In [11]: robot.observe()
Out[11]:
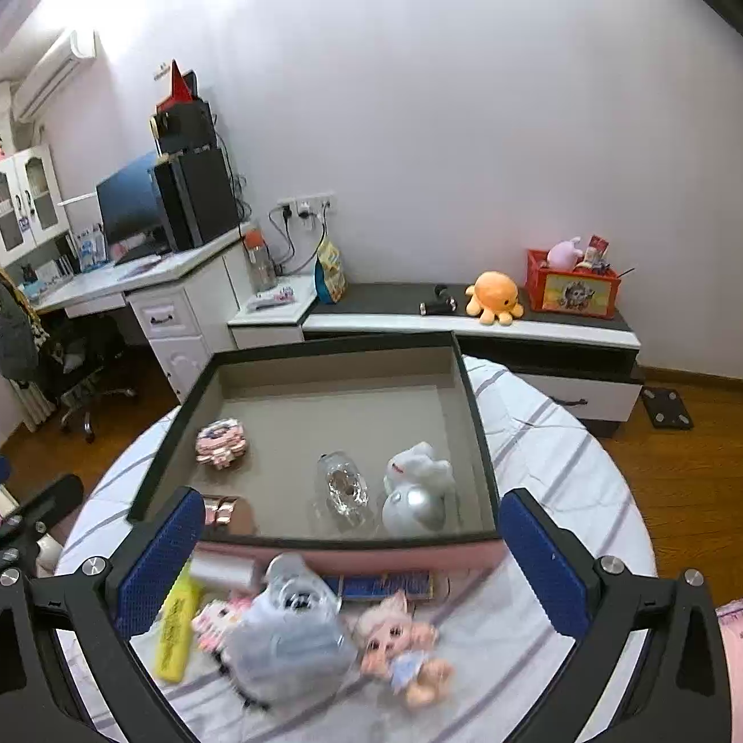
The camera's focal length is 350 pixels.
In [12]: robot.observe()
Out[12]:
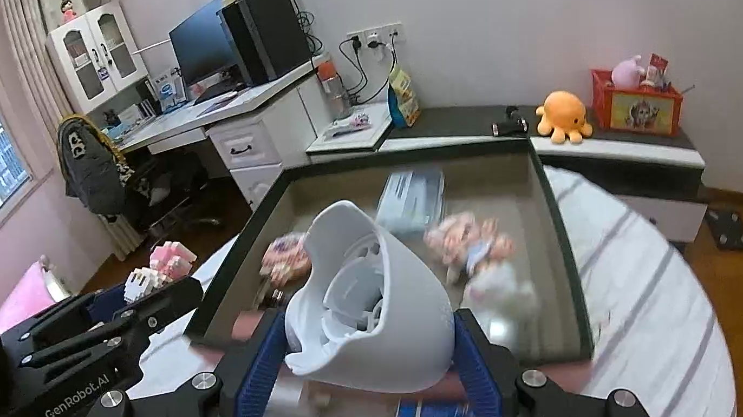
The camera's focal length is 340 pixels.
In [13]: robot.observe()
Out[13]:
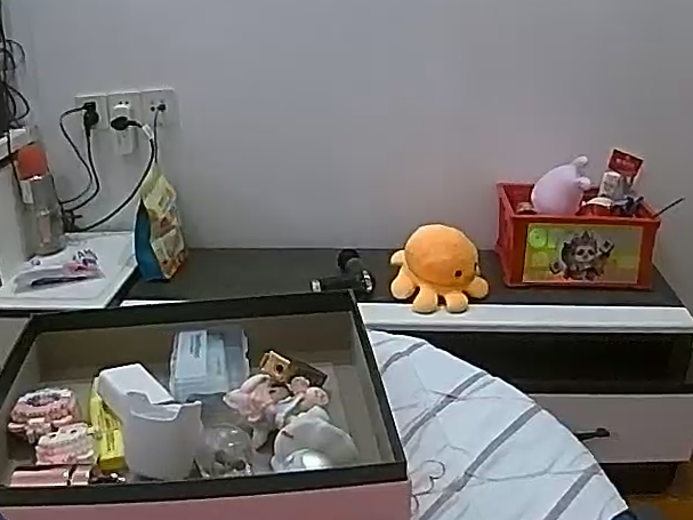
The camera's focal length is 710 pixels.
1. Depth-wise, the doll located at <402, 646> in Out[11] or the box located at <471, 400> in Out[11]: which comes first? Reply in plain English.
The doll is in front.
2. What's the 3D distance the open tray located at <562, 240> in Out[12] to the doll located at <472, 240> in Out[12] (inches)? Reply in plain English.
roughly 2.6 inches
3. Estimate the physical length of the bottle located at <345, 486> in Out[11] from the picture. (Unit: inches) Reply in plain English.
Around 2.5 inches long.
